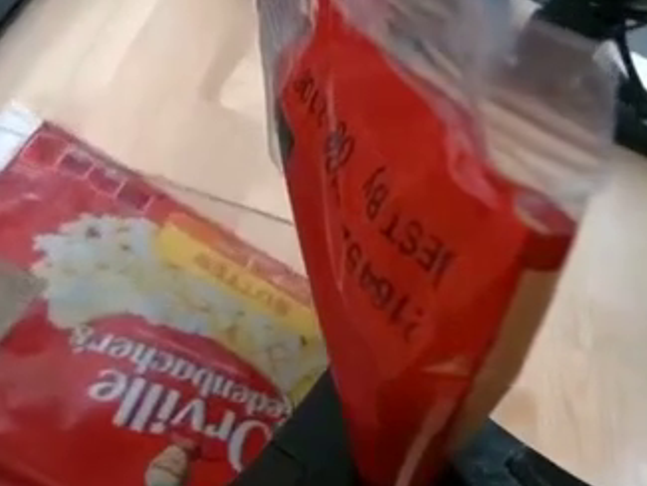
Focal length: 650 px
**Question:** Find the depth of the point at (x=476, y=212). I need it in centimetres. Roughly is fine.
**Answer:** I'd say 6 centimetres.

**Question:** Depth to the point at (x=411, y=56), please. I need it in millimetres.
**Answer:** Depth: 70 millimetres.

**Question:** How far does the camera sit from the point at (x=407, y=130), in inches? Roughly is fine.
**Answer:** It's 3 inches away.

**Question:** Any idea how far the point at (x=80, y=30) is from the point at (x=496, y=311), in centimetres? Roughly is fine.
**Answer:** Straight line: 39 centimetres.

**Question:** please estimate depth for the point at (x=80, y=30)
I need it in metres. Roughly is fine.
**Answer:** The camera is 0.39 metres from the point at (x=80, y=30).

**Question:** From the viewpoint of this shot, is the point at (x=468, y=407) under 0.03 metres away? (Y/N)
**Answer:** N

